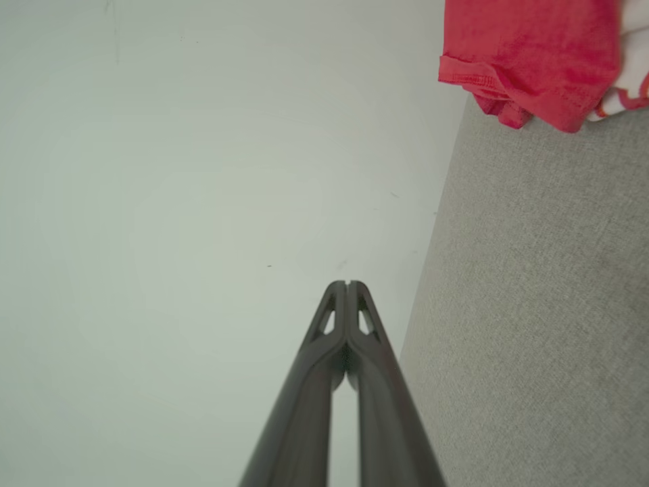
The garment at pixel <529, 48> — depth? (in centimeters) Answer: I'd estimate 12.8 cm.
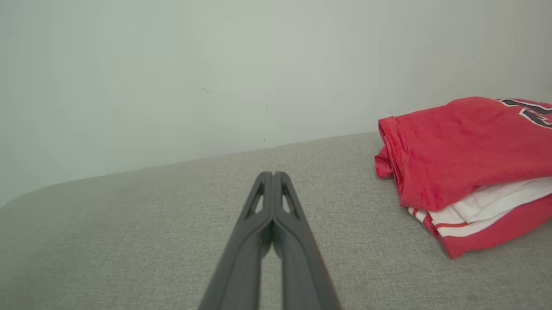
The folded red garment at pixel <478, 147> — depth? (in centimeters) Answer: I'd estimate 24.2 cm.
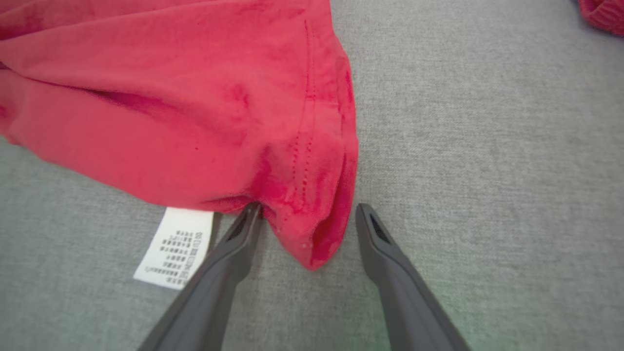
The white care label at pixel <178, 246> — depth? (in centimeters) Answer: I'd estimate 9.8 cm.
